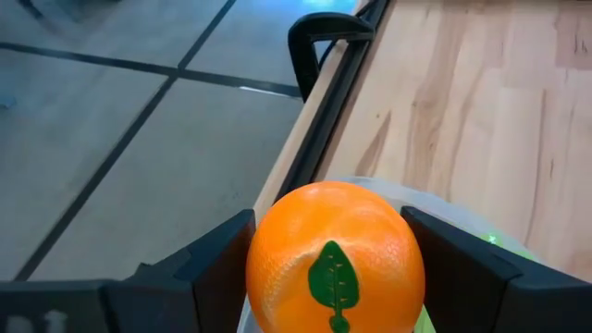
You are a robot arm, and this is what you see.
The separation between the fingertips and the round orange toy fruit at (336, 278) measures 1.5 inches.
